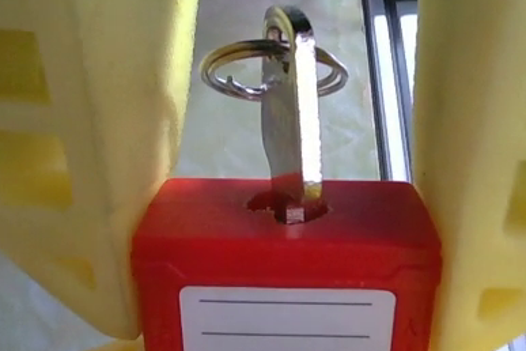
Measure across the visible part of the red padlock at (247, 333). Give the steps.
True size: about 3.5 cm
Edge pixels: (143, 333), (428, 333)
Apparent size = 428 - 143 = 285 px
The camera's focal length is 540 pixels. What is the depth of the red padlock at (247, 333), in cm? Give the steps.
Distance = focal length * true size / apparent size = 540 * 3.5 / 285 = 6.6 cm
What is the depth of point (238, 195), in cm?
7.5
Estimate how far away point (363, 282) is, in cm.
6.3
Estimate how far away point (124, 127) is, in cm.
6.1
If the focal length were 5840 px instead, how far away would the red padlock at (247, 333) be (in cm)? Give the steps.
Distance = focal length * true size / apparent size = 5840 * 3.5 / 285 = 71.7 cm
